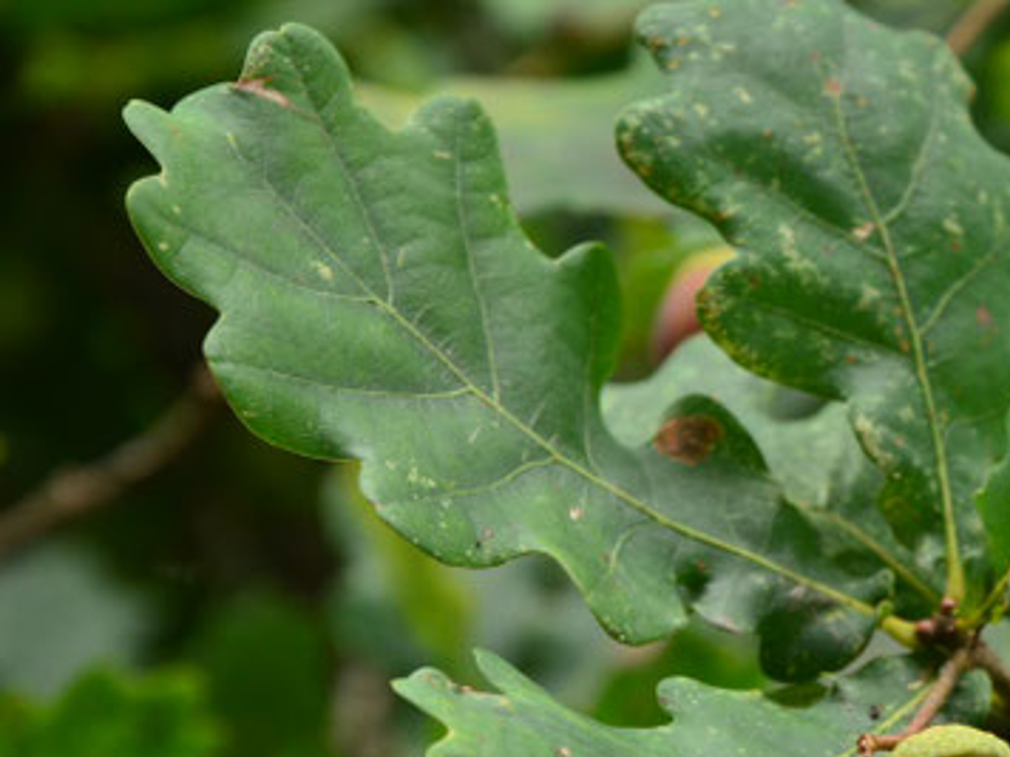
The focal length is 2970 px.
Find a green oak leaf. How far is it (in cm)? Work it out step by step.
Position in the image: (461, 361)
Opposite edges: (131, 106), (829, 667)
Span in the image = √((829 − 131)² + (667 − 106)²) = 896 px
Actual span ≈ 9.5 cm
Depth = focal length × actual span / span in the image = 2970 × 9.5 / 896 = 31.5 cm
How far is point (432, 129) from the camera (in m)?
0.32
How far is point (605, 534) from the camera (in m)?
0.32
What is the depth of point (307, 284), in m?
0.31
